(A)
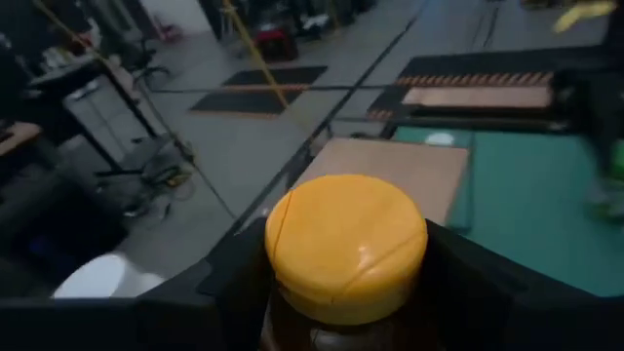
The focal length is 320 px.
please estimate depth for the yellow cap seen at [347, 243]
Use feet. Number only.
0.3
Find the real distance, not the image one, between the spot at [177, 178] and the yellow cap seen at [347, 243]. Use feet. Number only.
8.7
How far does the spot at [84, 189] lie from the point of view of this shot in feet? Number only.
6.3
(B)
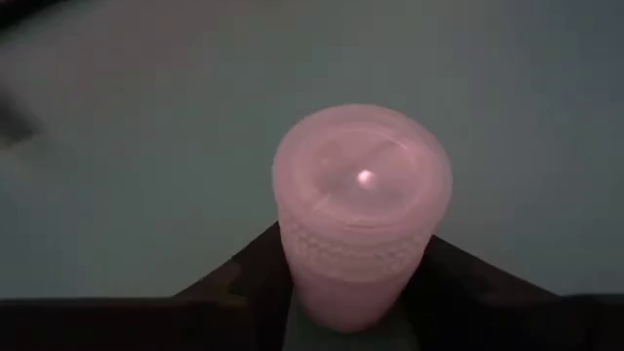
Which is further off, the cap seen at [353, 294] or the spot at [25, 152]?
spot at [25, 152]
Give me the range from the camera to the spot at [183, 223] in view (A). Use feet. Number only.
6.7
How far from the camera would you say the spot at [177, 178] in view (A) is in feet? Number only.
8.2
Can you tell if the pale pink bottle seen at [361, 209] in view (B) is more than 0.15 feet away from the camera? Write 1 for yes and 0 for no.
1
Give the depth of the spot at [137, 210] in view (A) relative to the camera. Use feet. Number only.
7.4
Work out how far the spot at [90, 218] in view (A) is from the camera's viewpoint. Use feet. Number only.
6.4
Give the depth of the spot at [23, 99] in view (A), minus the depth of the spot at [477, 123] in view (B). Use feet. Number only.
7.2
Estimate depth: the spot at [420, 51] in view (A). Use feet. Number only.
9.4
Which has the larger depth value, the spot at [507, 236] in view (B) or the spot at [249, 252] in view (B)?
spot at [507, 236] in view (B)
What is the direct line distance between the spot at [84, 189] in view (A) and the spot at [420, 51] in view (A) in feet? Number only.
9.3
